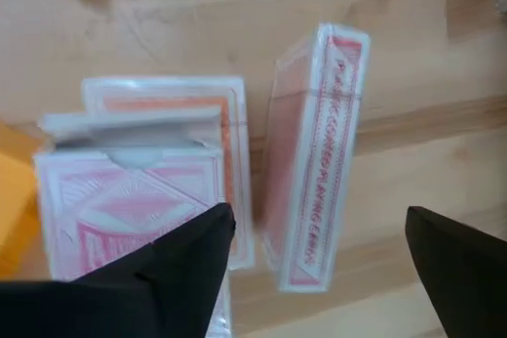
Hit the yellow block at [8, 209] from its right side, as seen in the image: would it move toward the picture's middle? no
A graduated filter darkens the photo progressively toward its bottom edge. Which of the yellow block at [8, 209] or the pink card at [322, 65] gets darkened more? the yellow block
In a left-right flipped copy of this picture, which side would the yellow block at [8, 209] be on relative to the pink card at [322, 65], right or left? right
